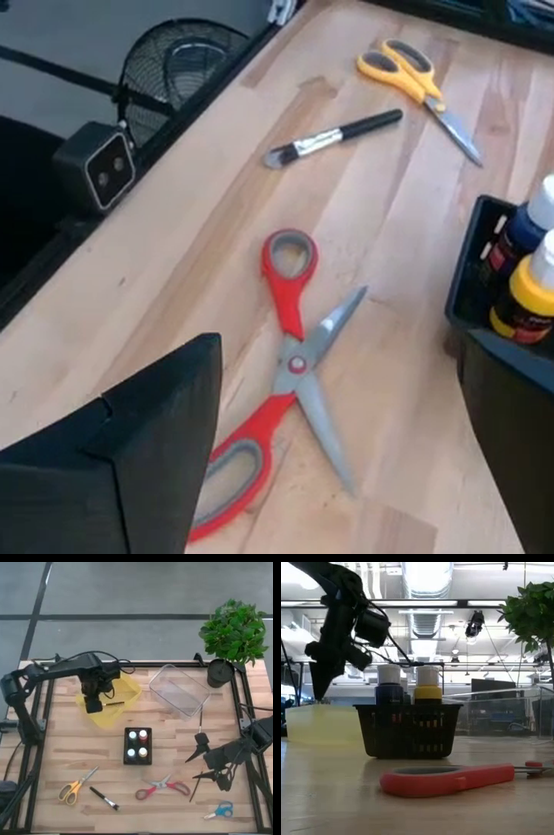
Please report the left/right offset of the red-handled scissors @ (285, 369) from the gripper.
Left 2.2 centimetres

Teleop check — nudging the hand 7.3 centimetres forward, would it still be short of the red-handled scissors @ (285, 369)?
Yes

